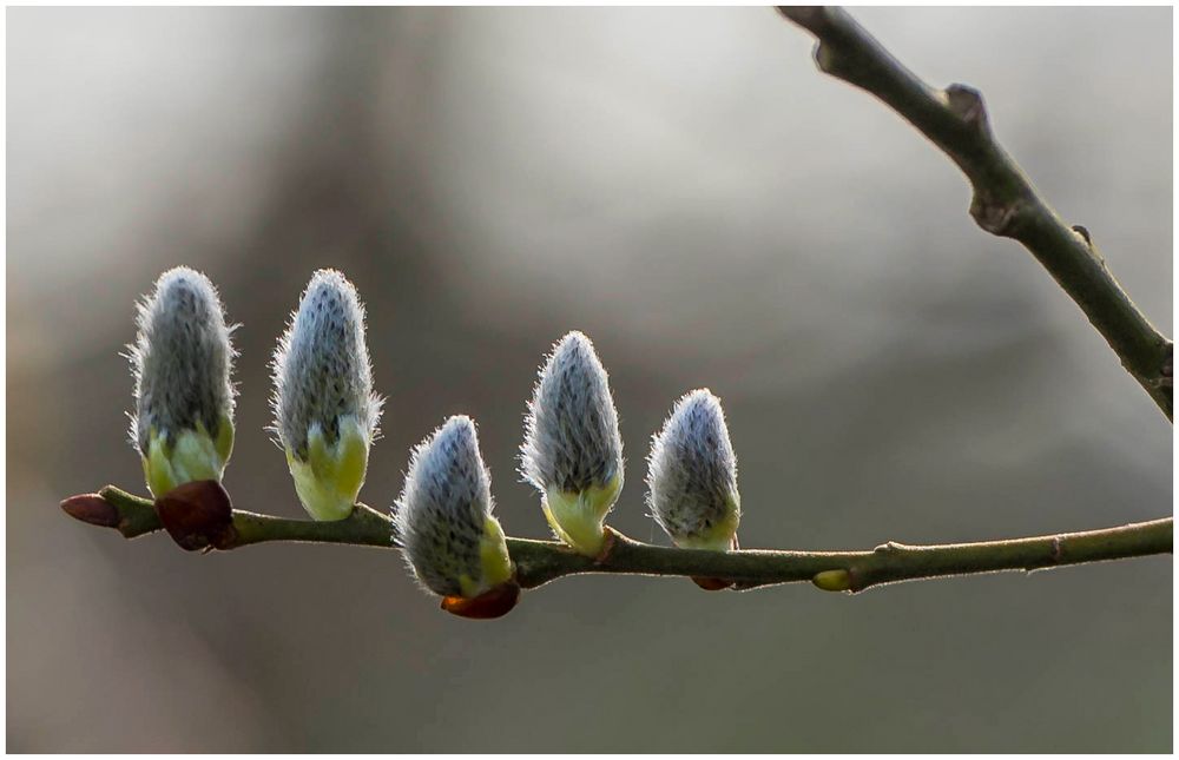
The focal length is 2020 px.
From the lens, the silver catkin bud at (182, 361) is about 7.6 inches away.
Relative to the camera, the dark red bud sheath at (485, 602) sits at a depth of 7.6 inches.
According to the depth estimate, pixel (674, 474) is 8.1 inches from the camera.
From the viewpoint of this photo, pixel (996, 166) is 7.0 inches away.
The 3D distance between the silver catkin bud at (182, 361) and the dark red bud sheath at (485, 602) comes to 1.5 inches.
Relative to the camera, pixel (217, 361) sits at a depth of 7.7 inches.
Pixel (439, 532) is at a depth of 7.5 inches.
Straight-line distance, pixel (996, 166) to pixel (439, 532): 2.4 inches.
